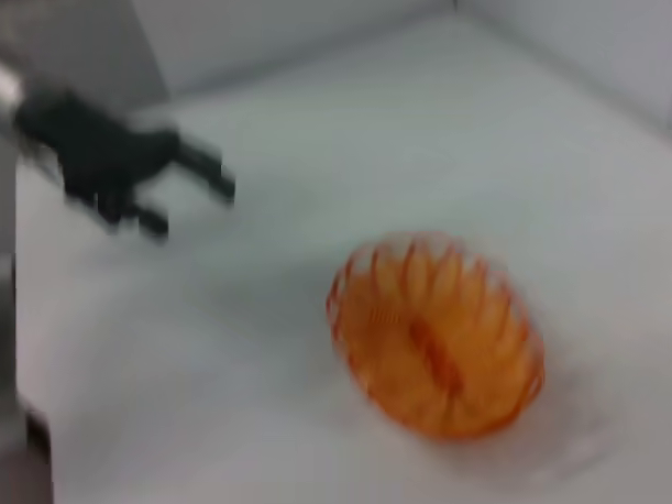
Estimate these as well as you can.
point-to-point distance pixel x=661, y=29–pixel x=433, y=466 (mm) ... 426
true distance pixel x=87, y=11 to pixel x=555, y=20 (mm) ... 646
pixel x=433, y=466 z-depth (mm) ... 407
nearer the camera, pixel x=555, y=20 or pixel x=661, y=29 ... pixel x=661, y=29
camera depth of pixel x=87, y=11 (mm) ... 962
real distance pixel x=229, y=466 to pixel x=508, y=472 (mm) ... 177
